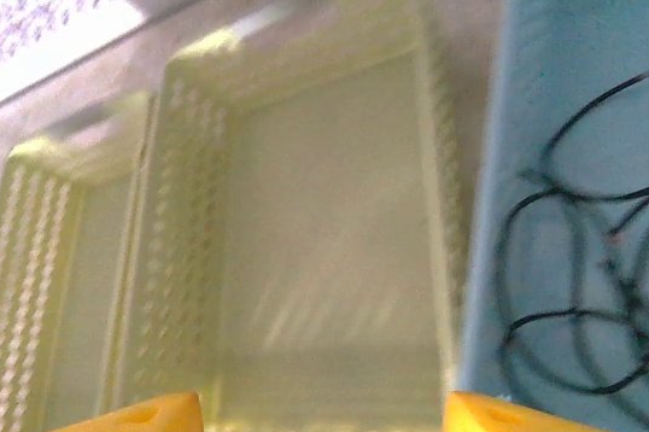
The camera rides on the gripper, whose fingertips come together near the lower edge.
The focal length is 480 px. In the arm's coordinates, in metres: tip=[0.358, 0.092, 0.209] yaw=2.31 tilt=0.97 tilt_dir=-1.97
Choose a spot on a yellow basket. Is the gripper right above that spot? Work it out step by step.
Yellow basket: pixel (253, 256)
Spot straight below the gripper: (510, 426)
Error right in the picture ≈ -0.171 m
Error up in the picture ≈ 0.125 m
Picture right, in the arm's axes = (cos(yaw), sin(yaw)) = (cos(2.31), sin(2.31)) = (-0.674, 0.739)
Picture up, in the arm's axes = (-sin(yaw), cos(yaw)) = (-0.739, -0.674)
Move = error right * picture right + error up * picture up = -0.171 * (-0.674, 0.739) + 0.125 * (-0.739, -0.674) = (0.023, -0.211) m
Goal = tip + move = (0.358, 0.092) + (0.023, -0.211) = (0.381, -0.119) m
Distance to move = sqrt(0.023^2 + (-0.211)^2) = 0.212 m
Lined up (within 0.02 m)? 0.212 >= 0.02, so no
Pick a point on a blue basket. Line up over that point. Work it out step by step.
Blue basket: pixel (602, 13)
Spot straight below the gripper: (510, 426)
Error right in the picture ≈ 0.089 m
Error up in the picture ≈ 0.229 m
Picture right, in the arm's axes = (cos(yaw), sin(yaw)) = (cos(2.31), sin(2.31)) = (-0.674, 0.739)
Picture up, in the arm's axes = (-sin(yaw), cos(yaw)) = (-0.739, -0.674)
Move = error right * picture right + error up * picture up = 0.089 * (-0.674, 0.739) + 0.229 * (-0.739, -0.674) = (-0.229, -0.089) m
Goal = tip + move = (0.358, 0.092) + (-0.229, -0.089) = (0.129, 0.003) m
Distance to move = sqrt((-0.229)^2 + (-0.089)^2) = 0.246 m
Lined up already (within 0.02 m)? 0.246 >= 0.02, so no
